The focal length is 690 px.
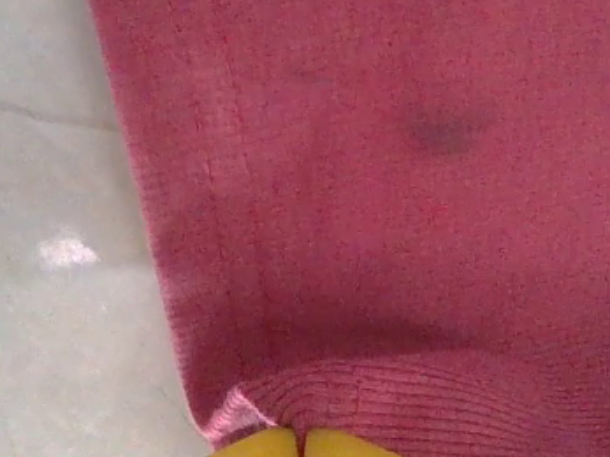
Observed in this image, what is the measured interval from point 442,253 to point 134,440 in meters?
0.066

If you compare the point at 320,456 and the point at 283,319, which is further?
the point at 283,319

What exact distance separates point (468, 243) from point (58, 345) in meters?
0.072

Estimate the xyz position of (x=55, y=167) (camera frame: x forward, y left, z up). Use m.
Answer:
(0.100, 0.037, 0.009)

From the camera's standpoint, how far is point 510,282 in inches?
5.01

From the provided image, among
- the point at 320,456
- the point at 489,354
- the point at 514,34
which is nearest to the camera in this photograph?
the point at 320,456

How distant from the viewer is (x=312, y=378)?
11.6 centimetres

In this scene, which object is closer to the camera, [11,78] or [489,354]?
[11,78]

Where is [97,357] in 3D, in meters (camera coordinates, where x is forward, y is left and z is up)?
(0.118, 0.035, -0.022)

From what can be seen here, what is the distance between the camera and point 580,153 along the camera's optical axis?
120mm

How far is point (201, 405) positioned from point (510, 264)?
2.38 inches

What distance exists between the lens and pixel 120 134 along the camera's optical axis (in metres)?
0.100

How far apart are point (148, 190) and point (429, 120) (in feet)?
0.148

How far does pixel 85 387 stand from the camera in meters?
0.120

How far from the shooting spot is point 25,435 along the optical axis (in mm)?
122

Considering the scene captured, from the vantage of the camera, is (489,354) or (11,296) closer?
(11,296)

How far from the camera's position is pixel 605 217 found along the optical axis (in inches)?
5.00

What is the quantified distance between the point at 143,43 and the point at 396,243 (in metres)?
0.053

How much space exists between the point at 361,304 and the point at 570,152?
0.045 meters

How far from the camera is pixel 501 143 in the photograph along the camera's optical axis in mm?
115

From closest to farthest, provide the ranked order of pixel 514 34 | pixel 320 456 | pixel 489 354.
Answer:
pixel 320 456
pixel 514 34
pixel 489 354

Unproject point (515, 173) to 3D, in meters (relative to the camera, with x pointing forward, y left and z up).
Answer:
(0.118, -0.036, 0.010)

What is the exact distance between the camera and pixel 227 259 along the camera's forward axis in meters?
0.111
